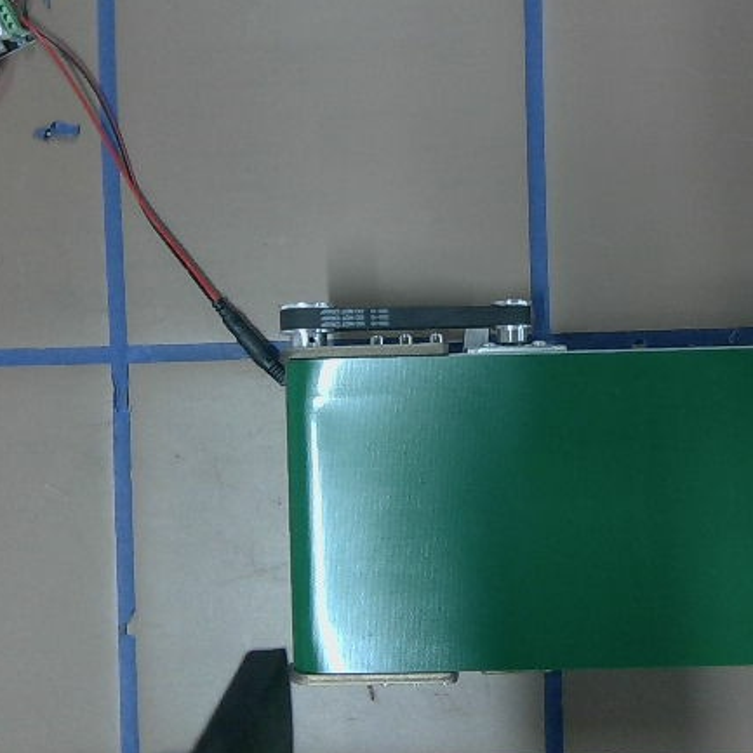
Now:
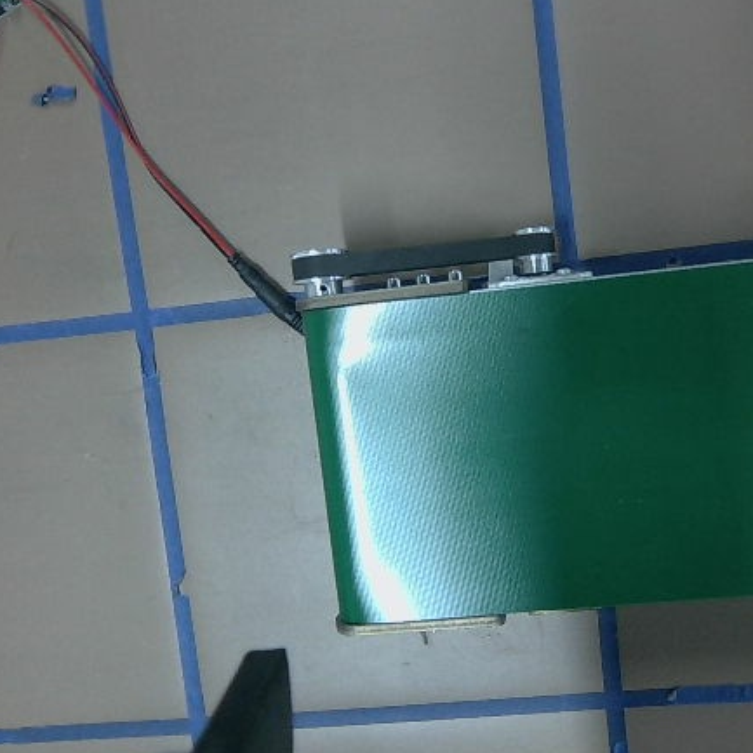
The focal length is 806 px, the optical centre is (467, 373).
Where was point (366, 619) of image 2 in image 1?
[318, 669]
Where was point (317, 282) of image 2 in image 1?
[304, 333]
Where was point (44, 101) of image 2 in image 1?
[46, 135]
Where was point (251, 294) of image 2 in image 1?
[231, 339]
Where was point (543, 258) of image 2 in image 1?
[519, 329]
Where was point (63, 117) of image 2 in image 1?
[64, 152]
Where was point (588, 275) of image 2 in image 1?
[562, 349]
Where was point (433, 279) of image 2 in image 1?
[415, 340]
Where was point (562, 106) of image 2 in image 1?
[545, 190]
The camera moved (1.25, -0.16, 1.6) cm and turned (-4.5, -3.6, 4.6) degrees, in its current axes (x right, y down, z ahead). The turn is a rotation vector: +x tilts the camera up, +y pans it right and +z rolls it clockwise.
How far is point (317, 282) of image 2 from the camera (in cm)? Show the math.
Match in image 1: (304, 333)
Lens distortion: small
With the camera's turn undone = (304, 333) rotated by (4.5, 3.6, -4.6) degrees = (350, 281)
Shift in x = 350 − 317 = 33 px
Pixels from centre = 350 − 467 = -117 px
Depth = (focal length × move right − pixels from centre × move ahead) / shift = (806 × 1.25 − (-117) × 1.6) / 33 = (1007.5 − (-187.2)) / 33 = 1194.7 / 33 = 36.2 cm
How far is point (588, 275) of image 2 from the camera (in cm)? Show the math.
Match in image 1: (562, 349)
Lens distortion: small
With the camera's turn undone = (562, 349) rotated by (4.5, 3.6, -4.6) degrees = (610, 275)
Shift in x = 610 − 588 = 22 px
Pixels from centre = 610 − 467 = 143 px
Depth = (focal length × move right − pixels from centre × move ahead) / shift = (806 × 1.25 − 143 × 1.6) / 22 = (1007.5 − 228.8) / 22 = 778.7 / 22 = 35.4 cm
